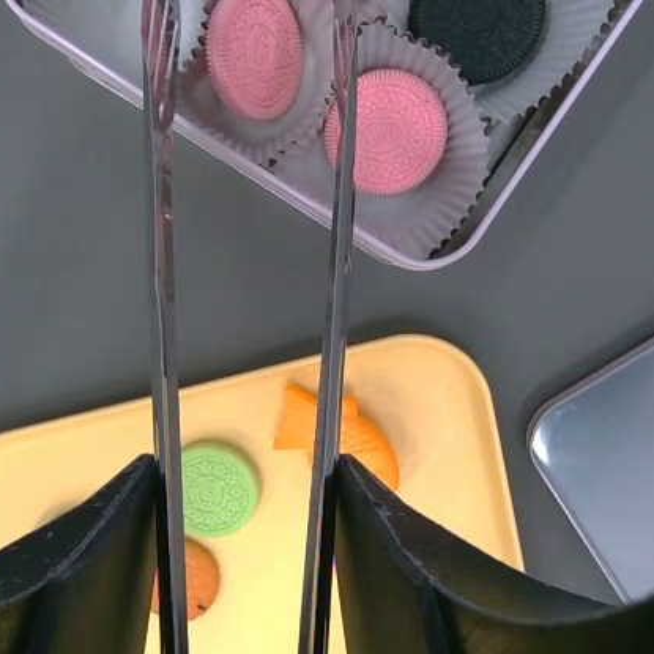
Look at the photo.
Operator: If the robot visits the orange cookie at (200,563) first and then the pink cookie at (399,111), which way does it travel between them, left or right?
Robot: Right
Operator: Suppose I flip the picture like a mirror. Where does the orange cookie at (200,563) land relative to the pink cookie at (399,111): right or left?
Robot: Right
